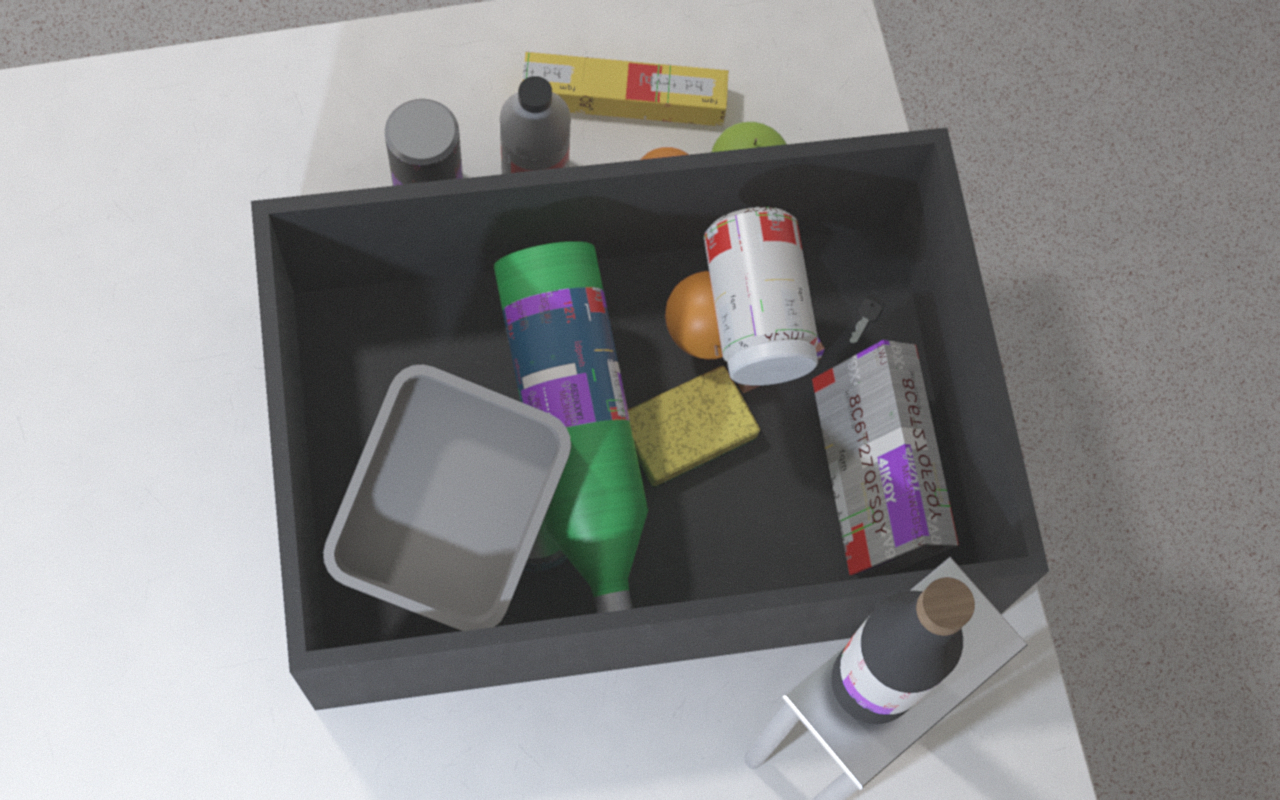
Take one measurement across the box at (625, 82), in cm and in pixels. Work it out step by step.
Physical span ≈ 5.3 cm
Endpoints: (622, 117), (627, 61)
Span in the image = √((627 - 622)² + (117 - 61)²) = 56 px
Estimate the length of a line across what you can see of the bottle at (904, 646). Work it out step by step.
Physical span ≈ 5.9 cm
Endpoints: (871, 613), (940, 682)
Span in the image = √((940 - 871)² + (682 - 613)²) = 98 px
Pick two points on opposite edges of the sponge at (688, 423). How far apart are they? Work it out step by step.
Physical span ≈ 7.4 cm
Endpoints: (672, 389), (707, 462)
Span in the image = √((707 - 672)² + (462 - 389)²) = 81 px
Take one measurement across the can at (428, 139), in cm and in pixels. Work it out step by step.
Physical span ≈ 6.4 cm
Endpoints: (386, 144), (459, 136)
Span in the image = √((459 - 386)² + (144 - 136)²) = 73 px
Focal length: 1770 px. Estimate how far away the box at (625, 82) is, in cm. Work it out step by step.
Distance = focal length × physical span / span in the image = 1770 × 5.3 / 56 = 167.5 cm
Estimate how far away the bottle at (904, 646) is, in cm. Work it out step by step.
Distance = focal length × physical span / span in the image = 1770 × 5.9 / 98 = 106.6 cm
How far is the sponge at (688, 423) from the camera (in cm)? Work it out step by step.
Distance = focal length × physical span / span in the image = 1770 × 7.4 / 81 = 161.7 cm
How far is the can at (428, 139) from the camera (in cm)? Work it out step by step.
Distance = focal length × physical span / span in the image = 1770 × 6.4 / 73 = 155.2 cm
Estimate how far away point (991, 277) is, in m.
2.387
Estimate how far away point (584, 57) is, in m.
1.694
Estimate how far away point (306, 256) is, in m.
1.561
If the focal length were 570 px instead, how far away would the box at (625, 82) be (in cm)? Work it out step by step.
Distance = focal length × physical span / span in the image = 570 × 5.3 / 56 = 53.9 cm
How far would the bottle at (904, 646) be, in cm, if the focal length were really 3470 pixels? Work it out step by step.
Distance = focal length × physical span / span in the image = 3470 × 5.9 / 98 = 208.9 cm
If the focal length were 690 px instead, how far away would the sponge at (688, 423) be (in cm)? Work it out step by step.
Distance = focal length × physical span / span in the image = 690 × 7.4 / 81 = 63.0 cm
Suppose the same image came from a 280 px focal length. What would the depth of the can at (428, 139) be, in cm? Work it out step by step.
Distance = focal length × physical span / span in the image = 280 × 6.4 / 73 = 24.5 cm
